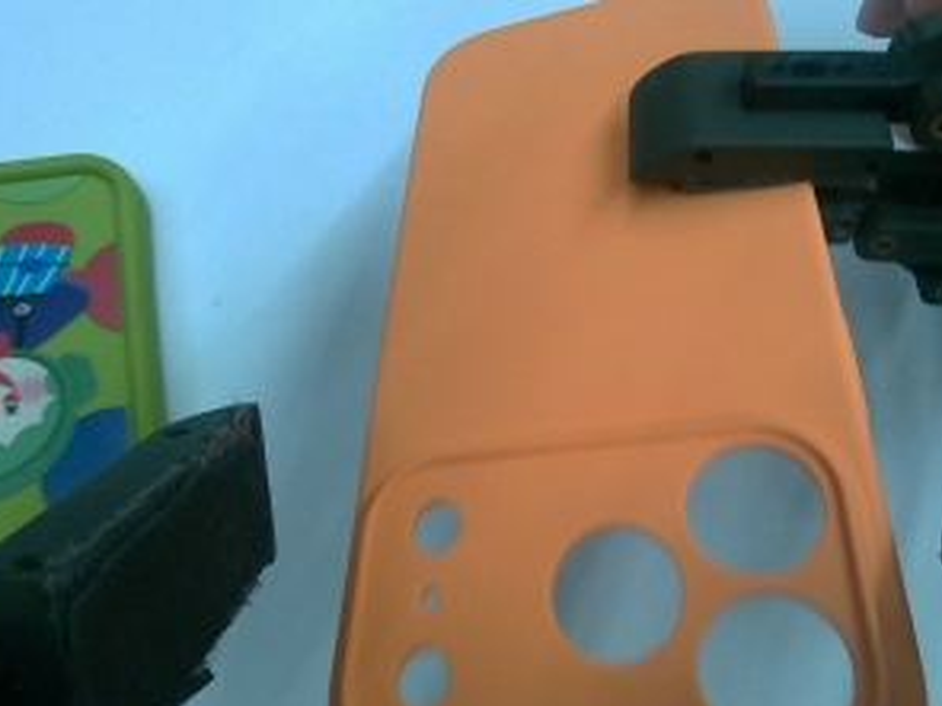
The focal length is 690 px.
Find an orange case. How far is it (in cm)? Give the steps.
Position in the image: (605, 368)
Endpoints: (378, 383), (860, 383)
Size in pixels = 860 - 378 = 482 px
Actual size ≈ 8.2 cm
Distance = focal length · actual size / size in pixels = 690 · 8.2 / 482 = 11.7 cm
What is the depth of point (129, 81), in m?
0.227
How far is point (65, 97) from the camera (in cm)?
22.0
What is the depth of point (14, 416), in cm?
16.5
